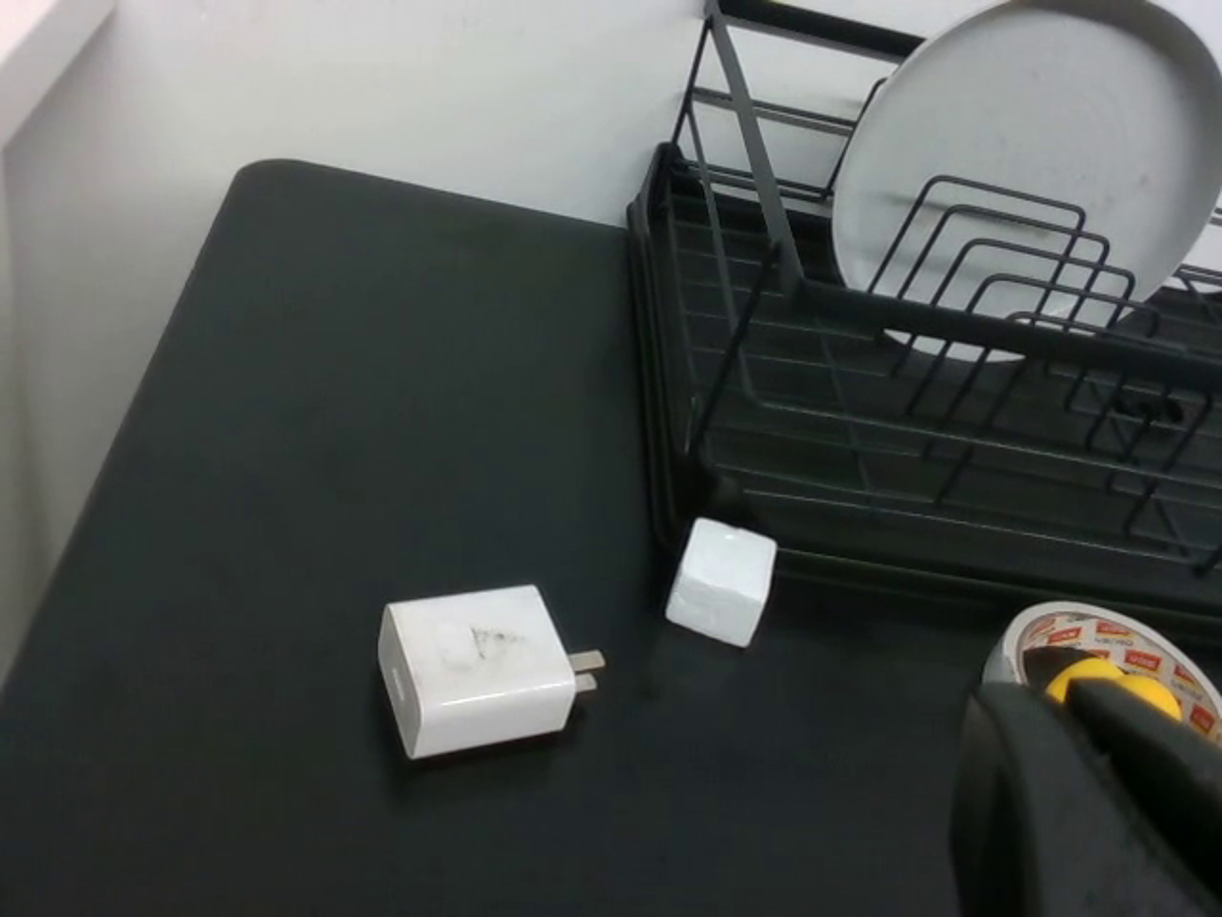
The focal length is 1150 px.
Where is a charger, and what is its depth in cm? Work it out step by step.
Position in the image: (478, 667)
Opposite edges: (385, 685), (563, 650)
Apparent span = √((563 - 385)² + (685 - 650)²) = 181 px
Physical span ≈ 6.0 cm
Distance = focal length × physical span / apparent span = 1150 × 6.0 / 181 = 38.1 cm
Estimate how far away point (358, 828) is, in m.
0.350
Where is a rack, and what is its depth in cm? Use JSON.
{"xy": [816, 419], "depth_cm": 54.9}
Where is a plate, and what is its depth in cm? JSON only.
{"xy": [1079, 106], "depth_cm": 57.3}
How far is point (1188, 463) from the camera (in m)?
0.612
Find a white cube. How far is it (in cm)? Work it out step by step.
Position in the image: (722, 581)
Opposite edges: (705, 635), (740, 530)
Apparent span = √((740 - 705)² + (635 - 530)²) = 111 px
Physical span ≈ 4.2 cm
Distance = focal length × physical span / apparent span = 1150 × 4.2 / 111 = 43.5 cm
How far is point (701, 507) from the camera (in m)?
0.468
